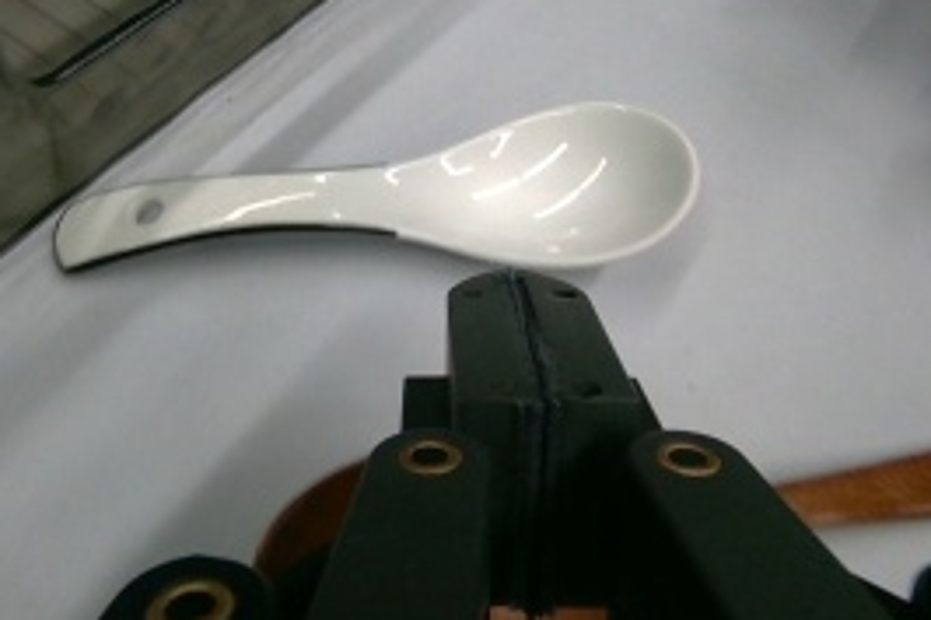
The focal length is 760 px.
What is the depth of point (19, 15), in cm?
18.3
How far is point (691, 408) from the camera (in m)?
0.163
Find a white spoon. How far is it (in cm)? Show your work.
Pixel: (565, 190)
Edges: (56, 251), (699, 170)
Size in pixels = sqrt((699 - 56)^2 + (251 - 170)^2) = 648 px
Real size: about 13.6 cm
Depth = focal length * real size / size in pixels = 760 * 13.6 / 648 = 16.0 cm
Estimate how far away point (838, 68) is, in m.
0.231
